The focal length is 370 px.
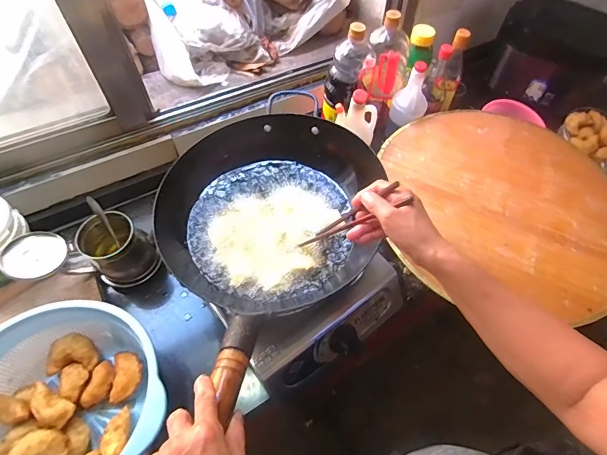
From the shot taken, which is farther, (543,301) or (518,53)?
(518,53)

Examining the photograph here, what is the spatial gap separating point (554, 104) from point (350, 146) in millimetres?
703

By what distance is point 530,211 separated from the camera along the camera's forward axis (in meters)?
0.718

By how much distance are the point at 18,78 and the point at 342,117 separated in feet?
2.355

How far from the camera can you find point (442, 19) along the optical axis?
0.944 m

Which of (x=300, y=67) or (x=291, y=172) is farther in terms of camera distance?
(x=300, y=67)

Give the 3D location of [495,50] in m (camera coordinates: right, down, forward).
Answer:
(0.516, -0.474, 0.939)

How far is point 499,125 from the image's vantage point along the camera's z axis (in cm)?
85.0

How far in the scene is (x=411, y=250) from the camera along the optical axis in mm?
424

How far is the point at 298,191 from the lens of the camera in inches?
26.31

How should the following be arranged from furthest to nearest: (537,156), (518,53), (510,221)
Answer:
1. (518,53)
2. (537,156)
3. (510,221)

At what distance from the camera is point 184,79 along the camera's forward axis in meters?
0.904

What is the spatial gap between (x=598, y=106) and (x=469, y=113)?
0.376 meters

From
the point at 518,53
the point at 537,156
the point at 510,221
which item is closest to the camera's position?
the point at 510,221

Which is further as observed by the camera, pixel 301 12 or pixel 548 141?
pixel 301 12

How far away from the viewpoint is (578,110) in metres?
0.920

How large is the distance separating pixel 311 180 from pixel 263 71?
0.429 metres

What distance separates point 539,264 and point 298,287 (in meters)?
0.458

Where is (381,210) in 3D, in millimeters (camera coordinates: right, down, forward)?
(97, -21, 446)

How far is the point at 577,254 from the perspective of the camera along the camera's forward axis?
65.9cm

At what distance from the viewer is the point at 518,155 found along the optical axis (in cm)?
79.0

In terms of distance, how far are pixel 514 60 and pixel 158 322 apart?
1058 mm

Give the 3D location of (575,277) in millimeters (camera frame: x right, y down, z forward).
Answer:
(502, 91, 635)
